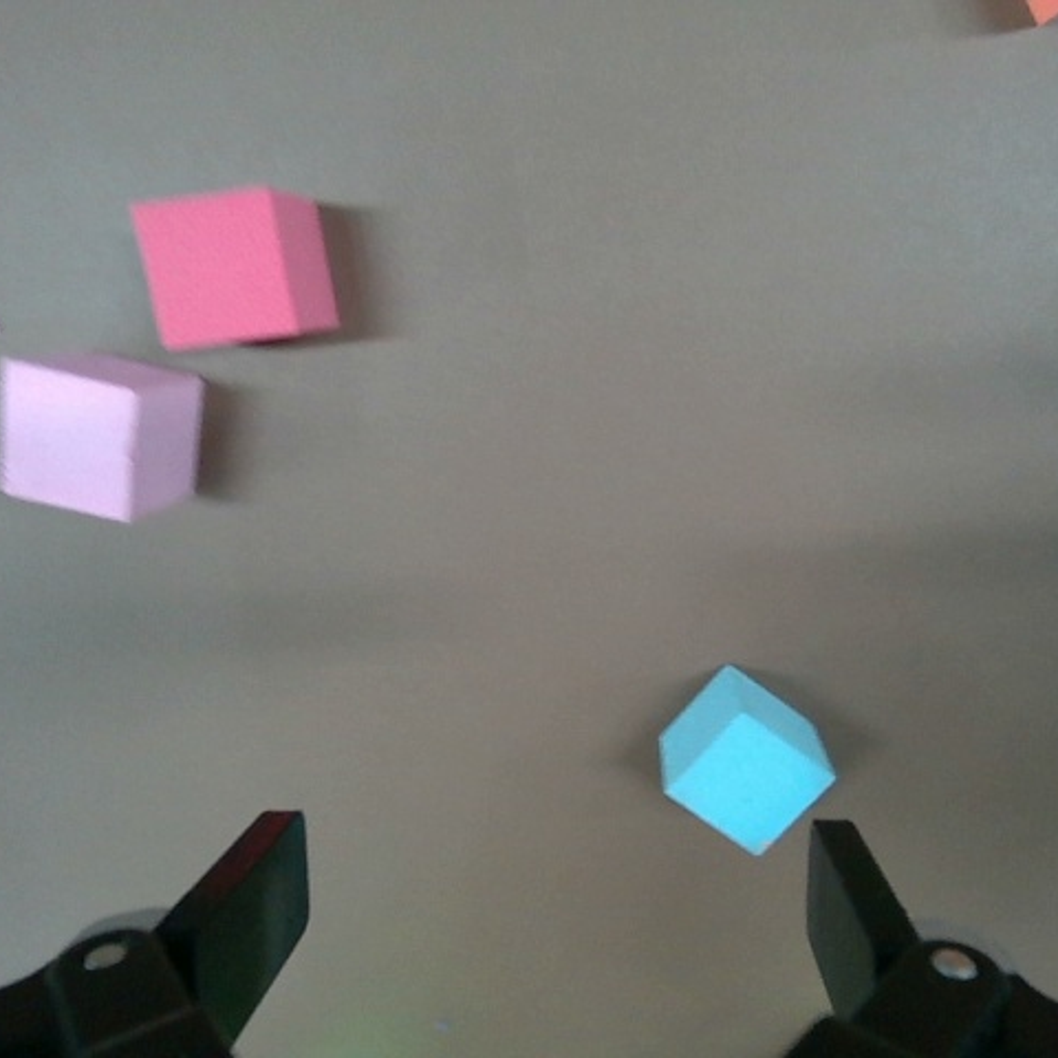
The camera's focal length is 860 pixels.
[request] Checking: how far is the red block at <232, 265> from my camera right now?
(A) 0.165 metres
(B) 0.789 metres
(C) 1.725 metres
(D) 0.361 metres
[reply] D
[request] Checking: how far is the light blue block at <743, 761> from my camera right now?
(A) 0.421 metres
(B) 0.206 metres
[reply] A
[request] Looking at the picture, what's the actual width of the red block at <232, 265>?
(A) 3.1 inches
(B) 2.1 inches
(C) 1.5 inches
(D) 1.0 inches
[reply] A
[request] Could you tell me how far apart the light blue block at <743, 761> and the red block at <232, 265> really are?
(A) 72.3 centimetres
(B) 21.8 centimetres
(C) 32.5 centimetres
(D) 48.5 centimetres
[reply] C
